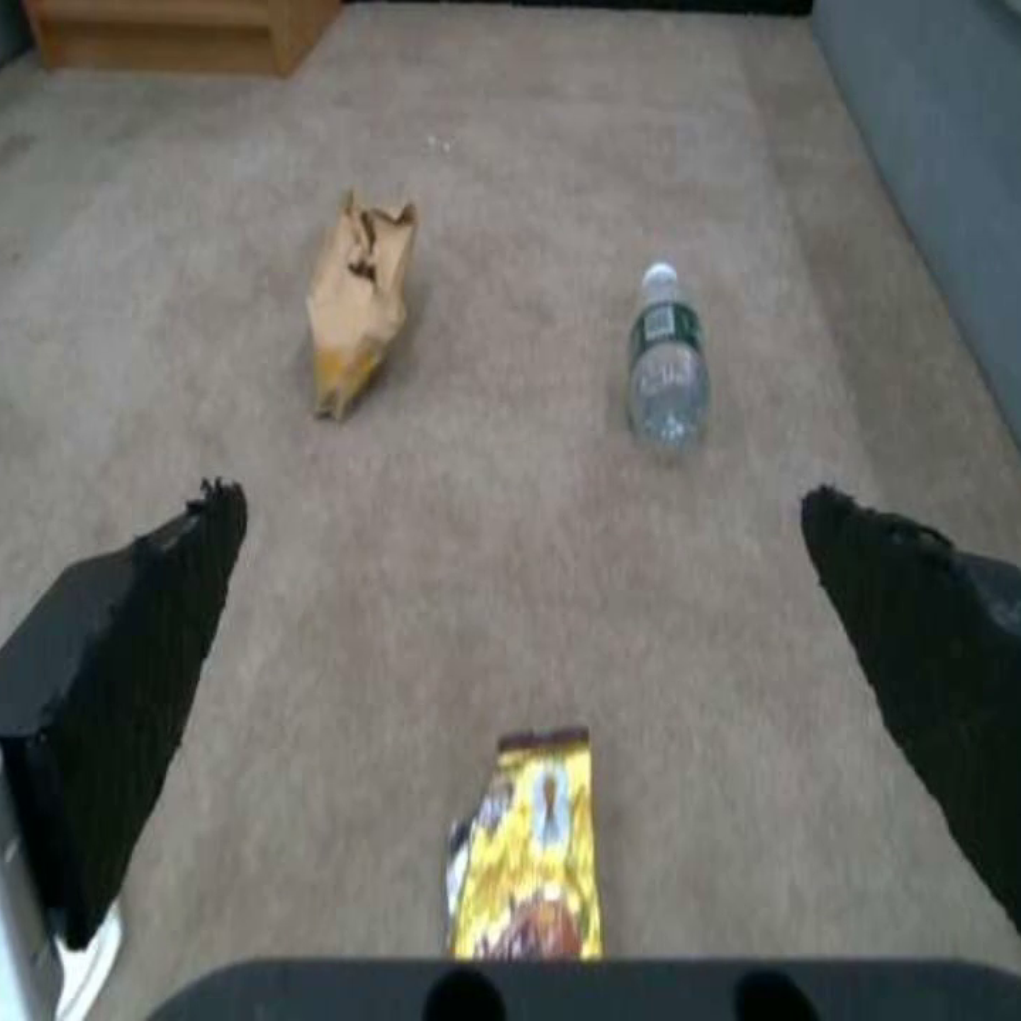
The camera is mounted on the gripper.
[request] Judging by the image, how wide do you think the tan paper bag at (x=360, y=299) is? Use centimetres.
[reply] 8.0 cm
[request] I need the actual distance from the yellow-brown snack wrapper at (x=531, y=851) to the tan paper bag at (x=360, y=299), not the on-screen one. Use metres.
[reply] 0.365 m
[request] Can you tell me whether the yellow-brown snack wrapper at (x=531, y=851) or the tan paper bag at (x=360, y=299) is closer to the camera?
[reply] The yellow-brown snack wrapper
